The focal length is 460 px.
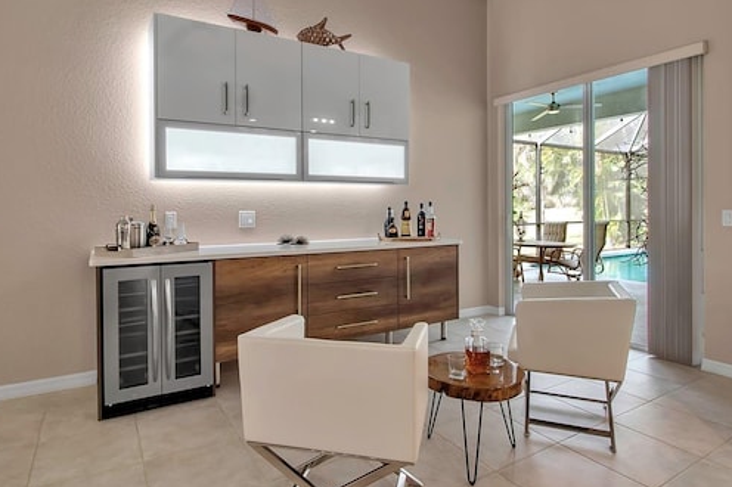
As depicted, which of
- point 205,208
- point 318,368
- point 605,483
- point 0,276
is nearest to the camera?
point 318,368

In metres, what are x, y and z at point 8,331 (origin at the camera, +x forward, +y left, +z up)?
(2.95, 2.30, -0.56)

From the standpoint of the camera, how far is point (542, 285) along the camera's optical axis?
3.01 metres

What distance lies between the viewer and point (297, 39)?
380cm

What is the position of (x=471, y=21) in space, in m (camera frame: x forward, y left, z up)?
(4.93, -1.15, 2.43)

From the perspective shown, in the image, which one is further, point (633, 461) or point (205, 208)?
point (205, 208)

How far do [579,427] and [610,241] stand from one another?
2365 millimetres

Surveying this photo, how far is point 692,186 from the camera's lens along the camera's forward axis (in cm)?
347

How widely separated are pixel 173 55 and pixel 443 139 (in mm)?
2758

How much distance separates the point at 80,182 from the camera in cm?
309

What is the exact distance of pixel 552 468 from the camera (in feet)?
7.20

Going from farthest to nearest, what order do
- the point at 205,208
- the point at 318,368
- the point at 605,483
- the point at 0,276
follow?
the point at 205,208
the point at 0,276
the point at 605,483
the point at 318,368

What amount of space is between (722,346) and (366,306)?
256cm

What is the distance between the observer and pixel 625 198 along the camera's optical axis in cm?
415

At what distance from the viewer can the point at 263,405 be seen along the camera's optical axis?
1.61 meters

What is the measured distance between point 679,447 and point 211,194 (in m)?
3.29

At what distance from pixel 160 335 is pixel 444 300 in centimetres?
233

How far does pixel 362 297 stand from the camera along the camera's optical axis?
3589 mm

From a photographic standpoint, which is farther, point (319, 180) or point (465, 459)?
point (319, 180)

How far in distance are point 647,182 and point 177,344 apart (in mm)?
3762

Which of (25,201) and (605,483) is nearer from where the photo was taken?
(605,483)

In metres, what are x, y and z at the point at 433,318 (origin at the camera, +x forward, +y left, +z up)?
(4.03, -0.57, -0.63)

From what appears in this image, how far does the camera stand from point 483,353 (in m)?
2.21
